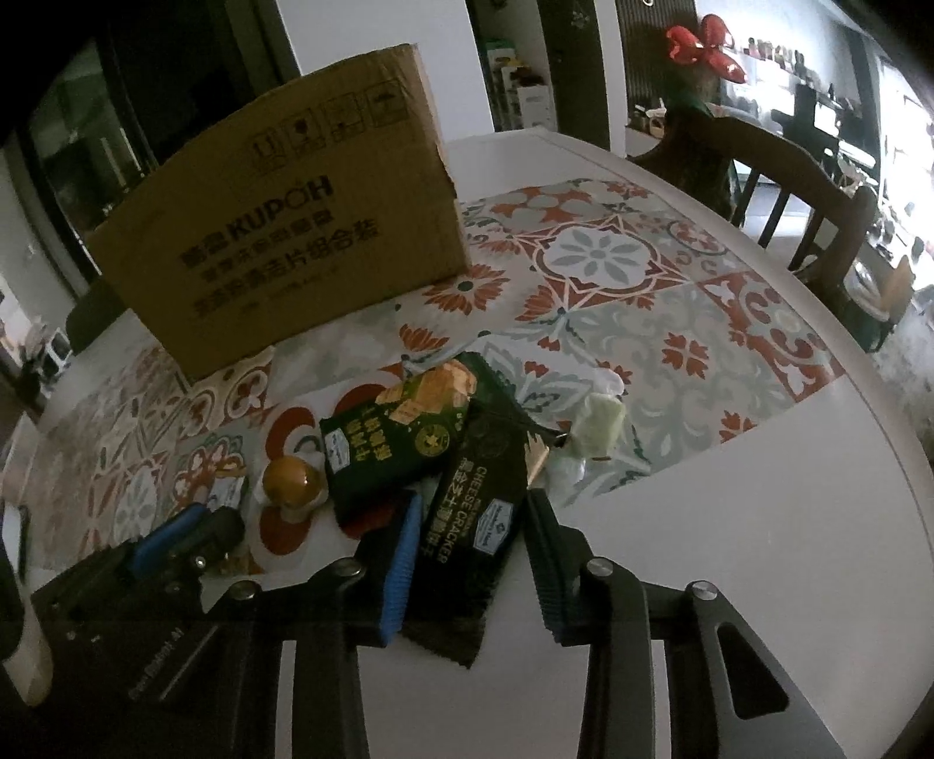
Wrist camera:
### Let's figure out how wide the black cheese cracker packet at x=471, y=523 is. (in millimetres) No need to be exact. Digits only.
29

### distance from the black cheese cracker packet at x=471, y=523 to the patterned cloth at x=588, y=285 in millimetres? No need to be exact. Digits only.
151

